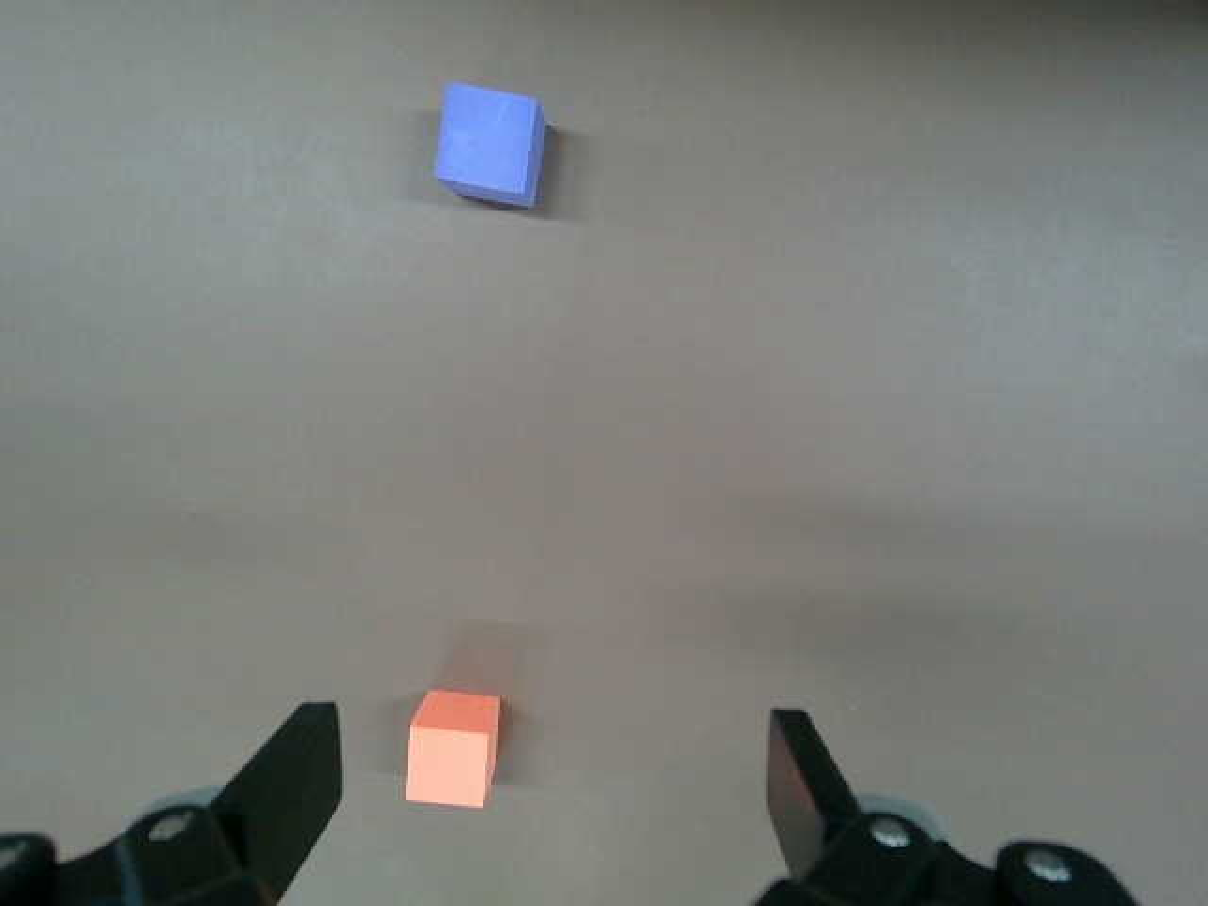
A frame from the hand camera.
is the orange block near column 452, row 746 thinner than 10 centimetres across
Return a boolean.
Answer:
true
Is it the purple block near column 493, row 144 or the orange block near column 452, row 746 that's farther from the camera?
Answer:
the orange block
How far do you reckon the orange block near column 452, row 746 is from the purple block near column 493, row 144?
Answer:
approximately 43.2 centimetres
